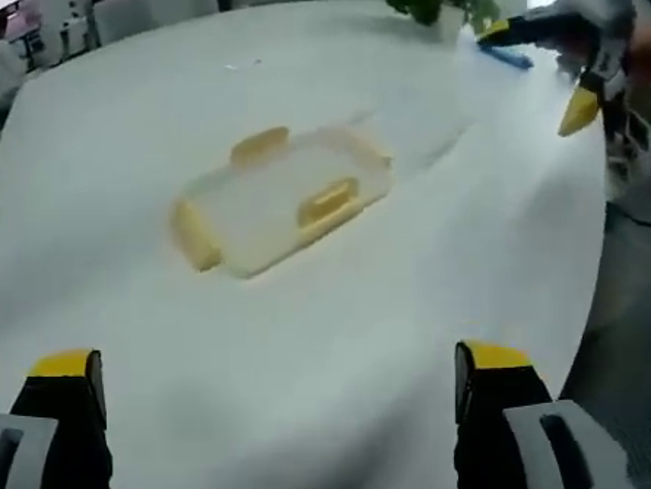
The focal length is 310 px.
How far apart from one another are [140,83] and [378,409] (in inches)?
22.08

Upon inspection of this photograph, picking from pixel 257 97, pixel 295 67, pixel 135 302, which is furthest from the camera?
pixel 295 67

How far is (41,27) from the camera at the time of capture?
1.84m

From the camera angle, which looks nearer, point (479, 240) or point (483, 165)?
point (479, 240)

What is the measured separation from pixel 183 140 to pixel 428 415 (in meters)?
0.34

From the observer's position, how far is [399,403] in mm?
168

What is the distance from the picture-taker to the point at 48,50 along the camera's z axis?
213.0 centimetres

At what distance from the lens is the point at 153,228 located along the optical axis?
22.8 cm

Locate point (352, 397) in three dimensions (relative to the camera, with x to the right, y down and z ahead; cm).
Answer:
(1.9, 9.2, 16.9)

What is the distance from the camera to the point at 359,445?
0.15 metres

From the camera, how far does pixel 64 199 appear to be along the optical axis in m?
0.24

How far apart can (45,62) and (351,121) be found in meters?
4.50

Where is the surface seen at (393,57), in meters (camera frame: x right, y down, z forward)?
(0.149, -0.364, 0.529)

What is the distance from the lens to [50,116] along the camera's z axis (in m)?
0.35

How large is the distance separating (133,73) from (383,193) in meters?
0.53

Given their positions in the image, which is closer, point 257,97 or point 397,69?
point 257,97

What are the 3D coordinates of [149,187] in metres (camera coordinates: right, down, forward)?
(-0.166, -0.051, 0.257)

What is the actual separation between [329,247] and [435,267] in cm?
8.5

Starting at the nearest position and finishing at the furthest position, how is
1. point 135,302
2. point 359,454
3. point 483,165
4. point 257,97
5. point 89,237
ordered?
1. point 359,454
2. point 135,302
3. point 89,237
4. point 483,165
5. point 257,97

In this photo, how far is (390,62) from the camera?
50.7 centimetres

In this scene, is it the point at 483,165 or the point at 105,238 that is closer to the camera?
the point at 105,238

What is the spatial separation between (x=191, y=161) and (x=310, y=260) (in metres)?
0.17

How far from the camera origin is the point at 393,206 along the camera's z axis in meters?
0.27
